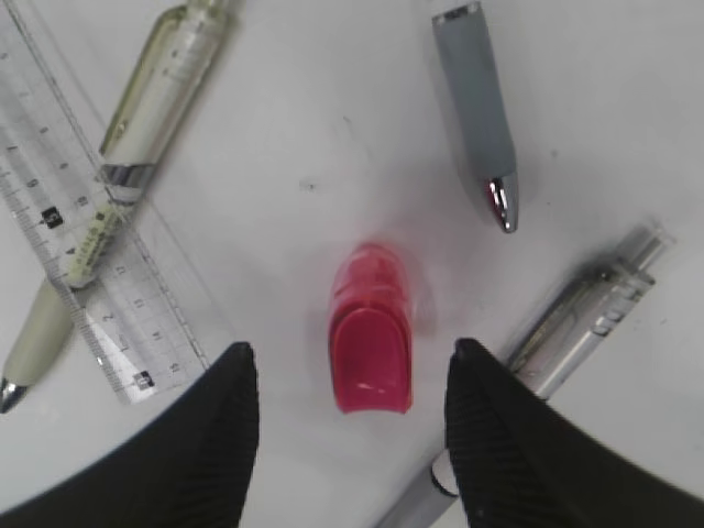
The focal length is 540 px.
For a vector drawn from the grey pen at [479, 99] to the yellow-green pen at [155, 99] in image coordinates, does its horizontal component point right or left?

left

To have a horizontal scan of the image reach the silver pen at [583, 309] only after the yellow-green pen at [155, 99], should it begin at the right or left edge?

left

A caption banner slides in from one edge of the photo. From which edge, bottom or top, must it come to cover the pink pencil sharpener at [373, 331] before the grey pen at [479, 99]?

bottom

Measured horizontally, which side edge of the photo is a longer distance from the silver pen at [583, 309]: right or left?

left

Suppose someone at the camera is told the pink pencil sharpener at [373, 331] is rightward of the grey pen at [479, 99]. Were they told the truth?

no

